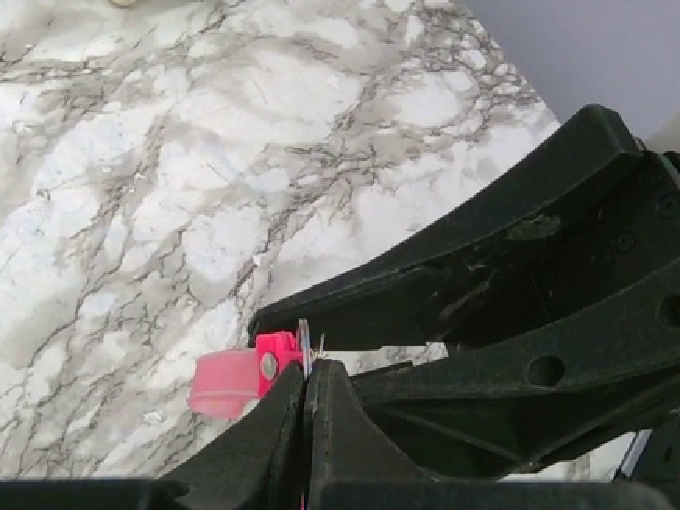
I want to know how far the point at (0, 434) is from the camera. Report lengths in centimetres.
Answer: around 30.0 centimeters
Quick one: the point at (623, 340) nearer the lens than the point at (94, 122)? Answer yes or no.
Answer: yes
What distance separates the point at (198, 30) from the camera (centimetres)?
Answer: around 46.1 centimeters
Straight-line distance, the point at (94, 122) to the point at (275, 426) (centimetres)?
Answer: around 34.8 centimeters
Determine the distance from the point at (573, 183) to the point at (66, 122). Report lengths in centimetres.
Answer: around 32.4 centimeters
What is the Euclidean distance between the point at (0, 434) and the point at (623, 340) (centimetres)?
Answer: around 29.4 centimeters
